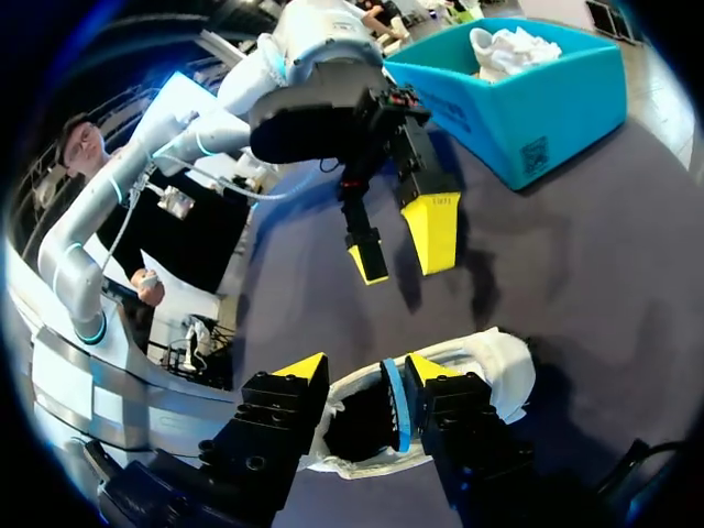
camera range to the surface at [233, 166]: 367.8 cm
distance camera to the surface at [485, 285]: 21.7 cm
dist the surface at [443, 417] to the surface at [487, 319]: 16.4 cm
the surface at [392, 178] range from camera: 37.3 cm
sensor-to-surface at [443, 417] distance: 6.5 cm
the surface at [253, 342] depth (from camera): 43.4 cm
the surface at [487, 319] camera distance: 20.1 cm
